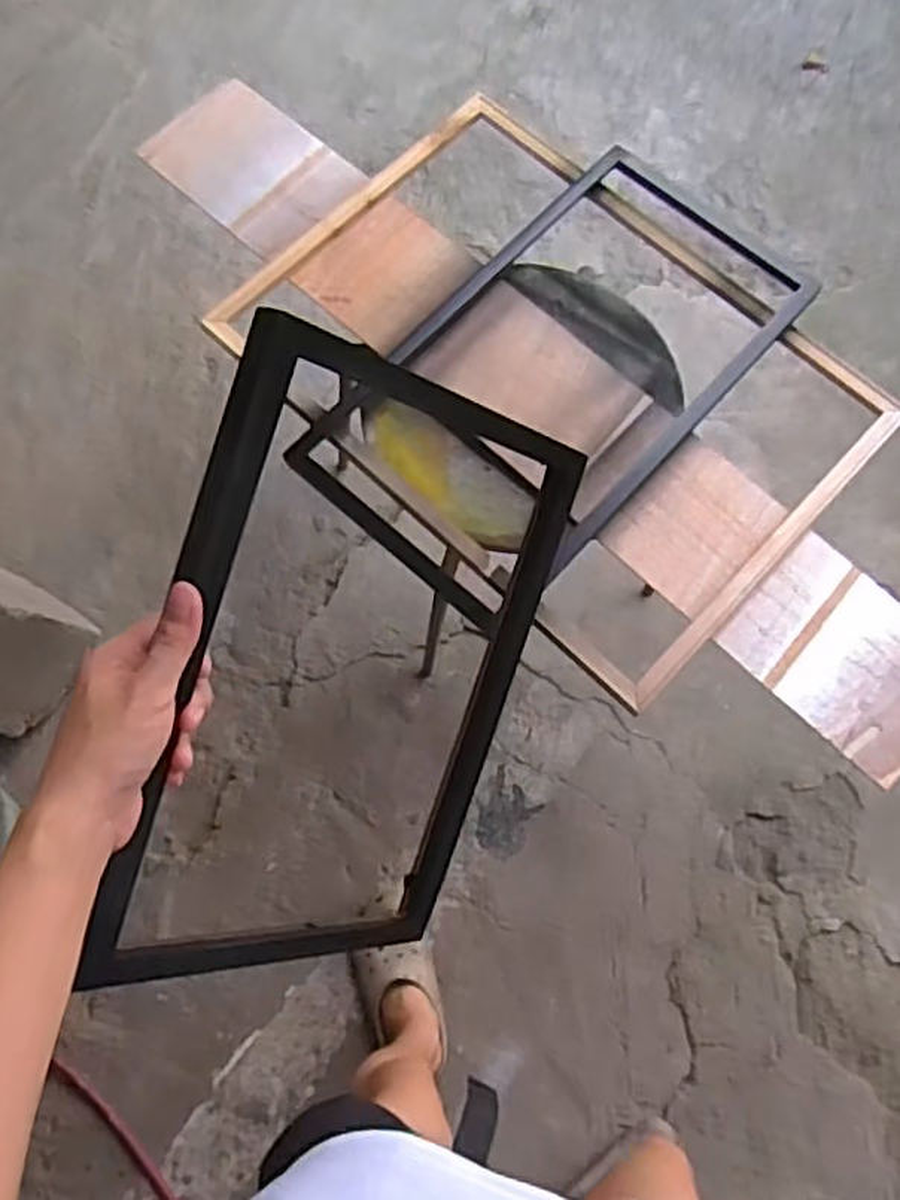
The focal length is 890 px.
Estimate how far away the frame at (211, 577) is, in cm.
57.3
